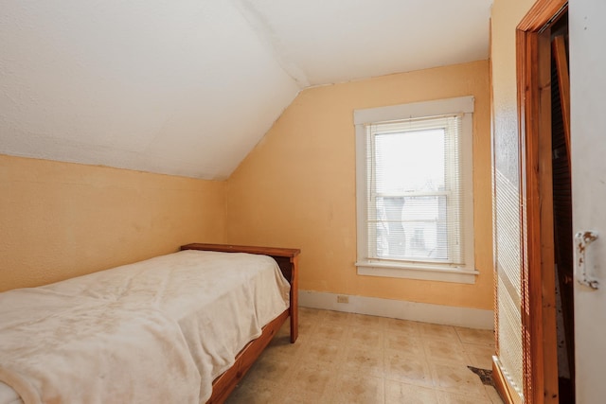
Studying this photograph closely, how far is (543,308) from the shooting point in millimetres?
1085

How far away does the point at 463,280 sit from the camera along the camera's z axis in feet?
7.29

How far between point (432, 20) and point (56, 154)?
2.63 m

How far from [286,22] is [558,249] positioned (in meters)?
2.14

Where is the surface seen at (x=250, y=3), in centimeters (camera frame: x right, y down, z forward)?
(-33, -125, 154)

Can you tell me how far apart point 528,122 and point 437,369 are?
1.62 meters

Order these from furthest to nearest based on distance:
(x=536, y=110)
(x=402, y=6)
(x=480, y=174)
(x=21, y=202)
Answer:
(x=480, y=174), (x=402, y=6), (x=21, y=202), (x=536, y=110)

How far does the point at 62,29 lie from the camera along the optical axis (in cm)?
108

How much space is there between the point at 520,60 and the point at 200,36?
1.74m

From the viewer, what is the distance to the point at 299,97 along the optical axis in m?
2.73

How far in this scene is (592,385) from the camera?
2.01 feet

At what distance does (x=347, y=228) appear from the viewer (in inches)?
101

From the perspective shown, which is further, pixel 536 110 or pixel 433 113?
pixel 433 113

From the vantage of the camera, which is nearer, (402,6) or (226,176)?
(402,6)

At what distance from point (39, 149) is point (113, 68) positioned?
636mm

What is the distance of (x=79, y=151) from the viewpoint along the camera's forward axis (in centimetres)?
156

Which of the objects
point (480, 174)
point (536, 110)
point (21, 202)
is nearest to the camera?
point (536, 110)

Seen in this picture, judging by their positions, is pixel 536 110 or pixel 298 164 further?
pixel 298 164

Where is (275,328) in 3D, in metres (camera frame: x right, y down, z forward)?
(-0.20, 0.93, 1.79)

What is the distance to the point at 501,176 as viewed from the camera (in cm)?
143

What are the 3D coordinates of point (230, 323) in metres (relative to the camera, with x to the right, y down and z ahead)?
(-0.38, 0.64, 1.29)

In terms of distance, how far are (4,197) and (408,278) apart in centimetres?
292

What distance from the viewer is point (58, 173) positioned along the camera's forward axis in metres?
1.52
